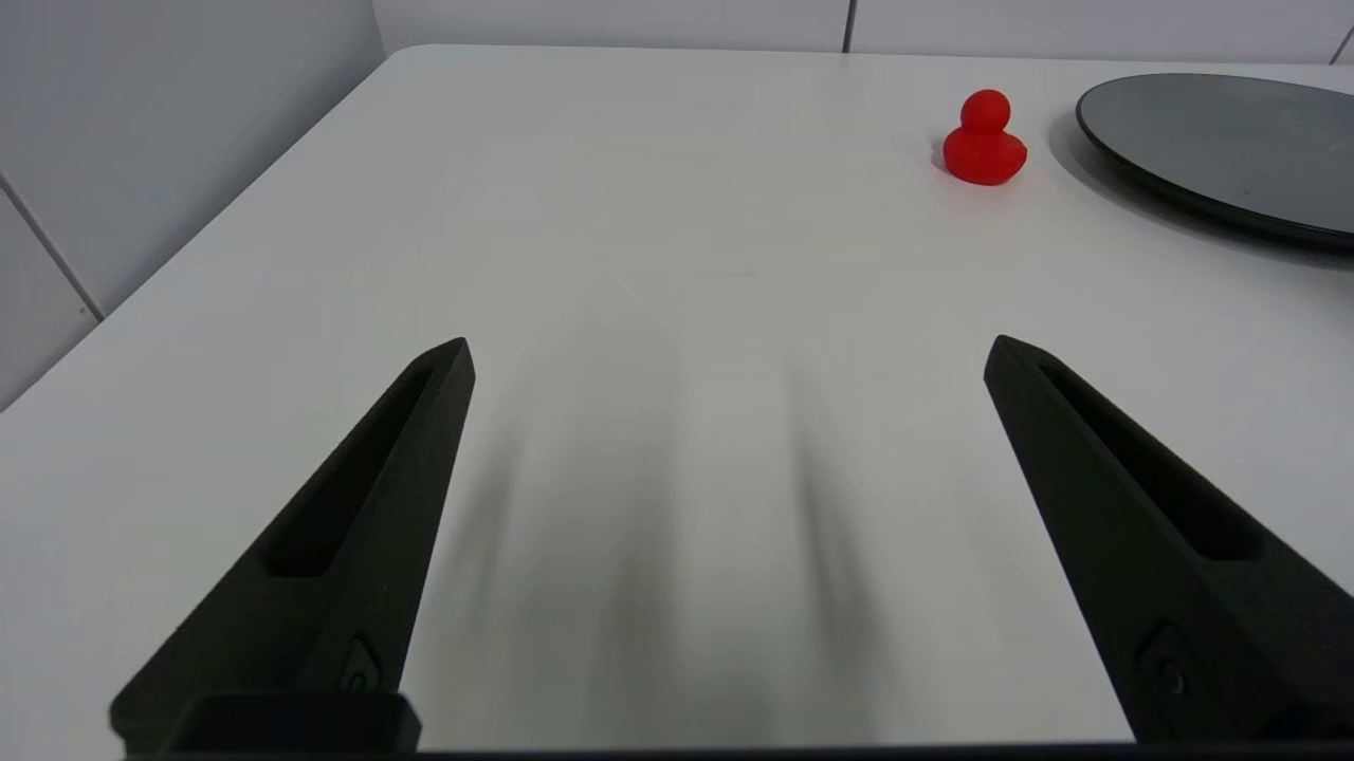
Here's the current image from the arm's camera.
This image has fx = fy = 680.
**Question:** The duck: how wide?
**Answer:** 0.041 metres

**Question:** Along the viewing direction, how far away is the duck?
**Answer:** 0.382 metres

